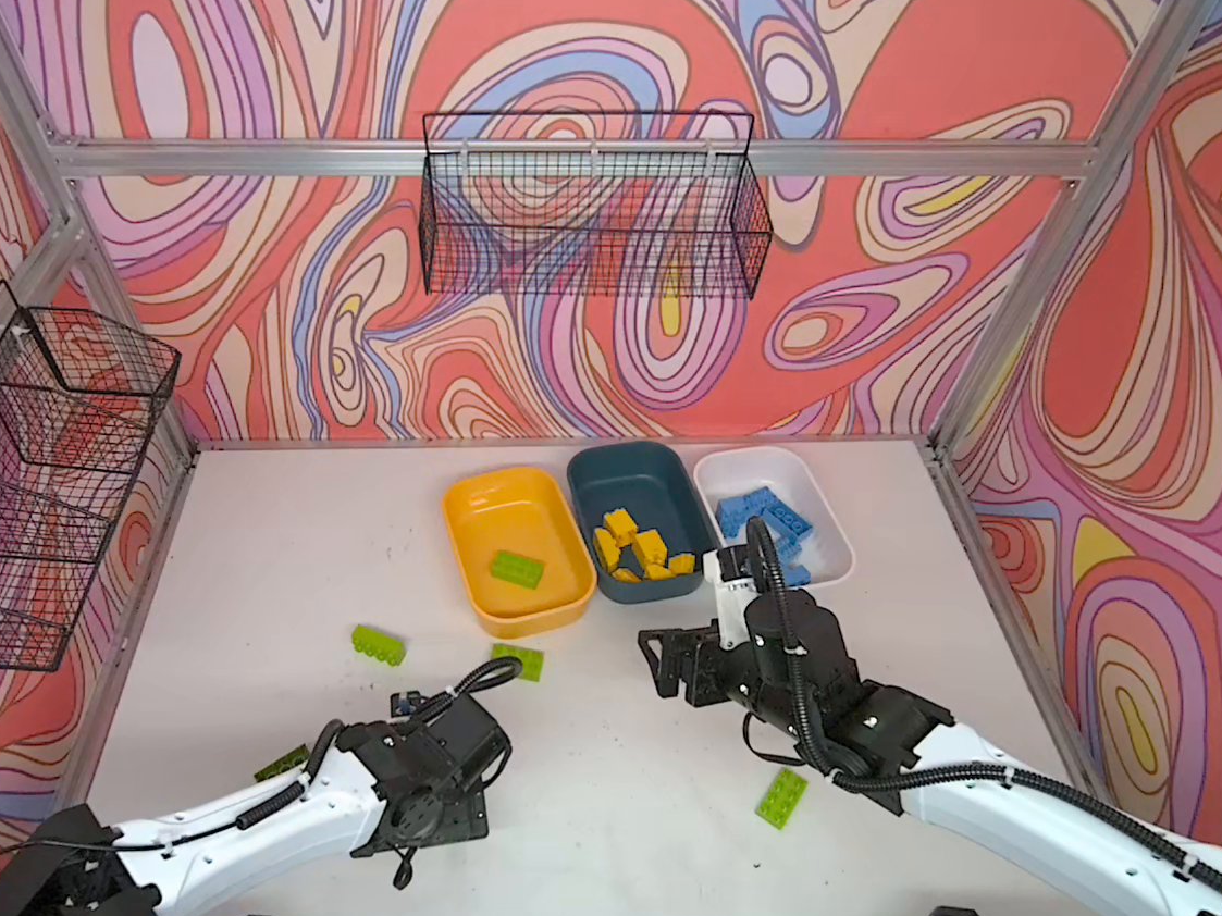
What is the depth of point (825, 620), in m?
0.605
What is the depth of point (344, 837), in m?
0.561
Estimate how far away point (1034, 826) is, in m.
0.494
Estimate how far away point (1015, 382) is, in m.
1.124
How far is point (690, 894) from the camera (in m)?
0.824
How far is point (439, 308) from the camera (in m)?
1.120
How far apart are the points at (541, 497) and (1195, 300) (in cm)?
75.9
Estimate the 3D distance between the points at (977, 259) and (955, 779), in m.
0.805
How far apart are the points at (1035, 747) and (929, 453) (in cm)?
50.9
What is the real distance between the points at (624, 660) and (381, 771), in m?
0.468
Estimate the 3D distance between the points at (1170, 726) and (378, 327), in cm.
105.9
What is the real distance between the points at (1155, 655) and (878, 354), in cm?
53.0
